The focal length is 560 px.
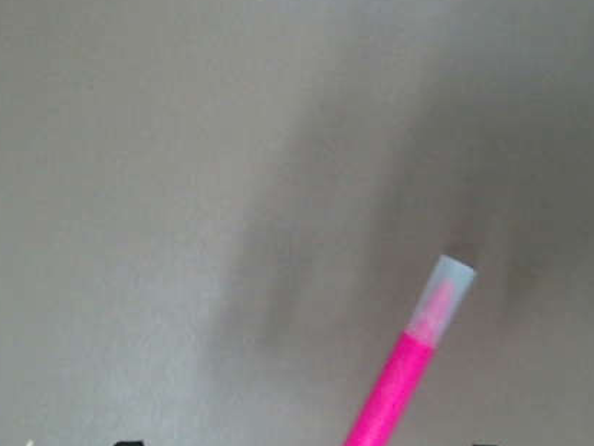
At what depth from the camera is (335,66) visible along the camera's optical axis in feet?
0.771

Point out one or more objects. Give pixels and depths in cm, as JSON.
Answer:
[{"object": "pink pen", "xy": [390, 406], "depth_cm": 22.5}]

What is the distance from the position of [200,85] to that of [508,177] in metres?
0.134

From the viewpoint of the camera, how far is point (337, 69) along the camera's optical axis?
0.771 feet

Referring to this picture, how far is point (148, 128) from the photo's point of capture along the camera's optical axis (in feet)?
0.789

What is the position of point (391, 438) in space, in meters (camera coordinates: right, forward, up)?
(0.041, 0.231, -0.092)

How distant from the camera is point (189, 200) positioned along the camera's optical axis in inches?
9.41

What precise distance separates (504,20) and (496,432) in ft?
0.574

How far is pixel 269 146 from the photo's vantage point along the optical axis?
0.777ft

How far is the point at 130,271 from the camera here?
0.240m

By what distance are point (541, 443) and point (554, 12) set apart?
184 mm

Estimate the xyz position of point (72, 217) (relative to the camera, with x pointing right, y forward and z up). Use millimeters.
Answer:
(-93, 242, 2)

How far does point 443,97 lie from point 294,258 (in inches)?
3.63

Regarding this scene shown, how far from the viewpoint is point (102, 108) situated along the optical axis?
24.2 centimetres

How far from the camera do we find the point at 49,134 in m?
0.244
